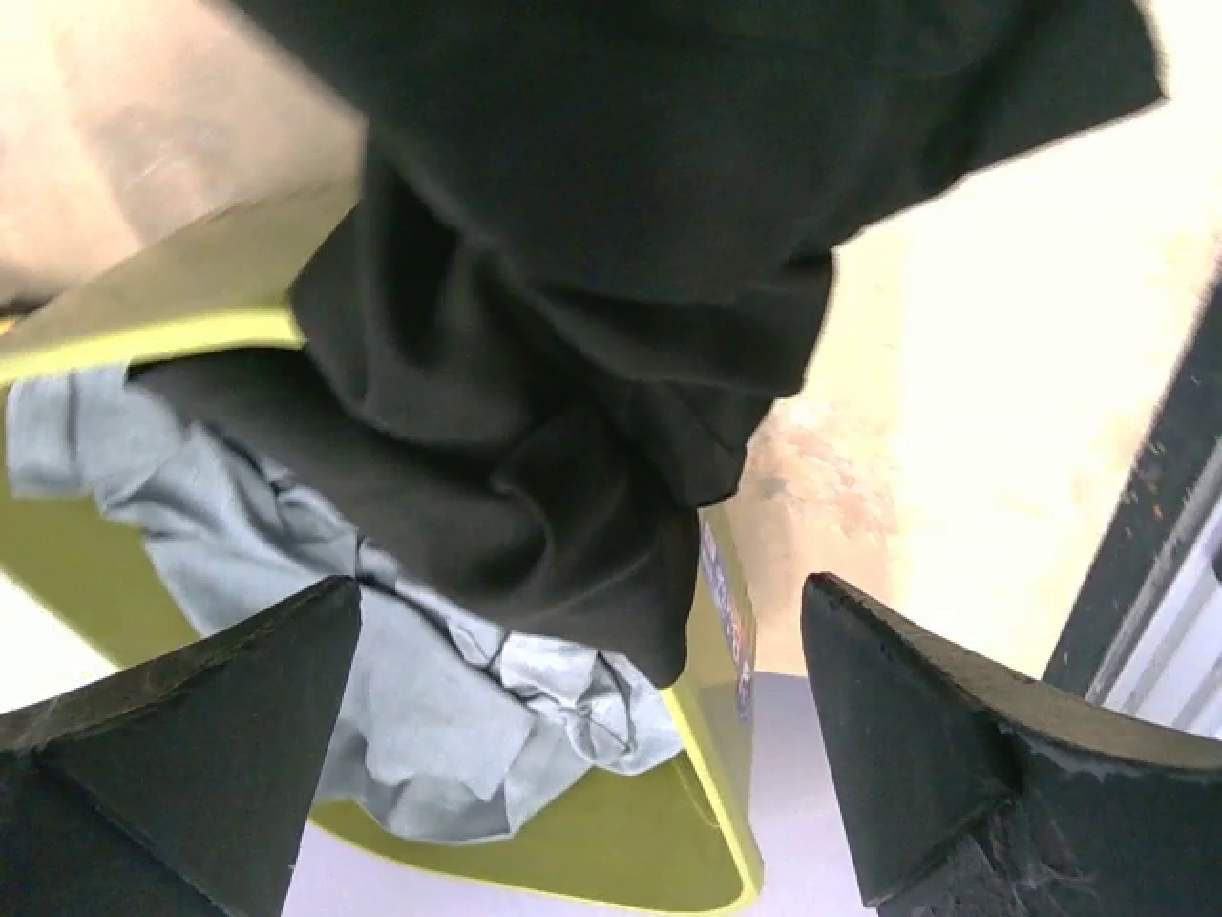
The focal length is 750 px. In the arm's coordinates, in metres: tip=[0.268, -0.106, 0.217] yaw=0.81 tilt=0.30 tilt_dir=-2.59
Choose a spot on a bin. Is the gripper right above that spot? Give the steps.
Bin: pixel (659, 841)
Where the gripper would land: (745, 185)
Offset right in the picture ~ 0.012 m (measured parallel to the ground, though from here the point appears left of the landing spot)
Offset up in the picture ~ -0.333 m
Picture right, in the arm's axes = (cos(yaw), sin(yaw)) = (cos(0.81), sin(0.81)) = (0.689, 0.724)
Picture up, in the arm's axes = (-sin(yaw), cos(yaw)) = (-0.724, 0.689)
Move = offset right * picture right + offset up * picture up = 0.012 * (0.689, 0.724) + (-0.333) * (-0.724, 0.689) = (0.249, -0.221) m
Goal = tip + move = (0.268, -0.106) + (0.249, -0.221) = (0.517, -0.327) m
Distance to move = sqrt(0.249**2 + (-0.221)**2) = 0.333 m
Lined up (within 0.02 m)? 0.333 >= 0.02, so no
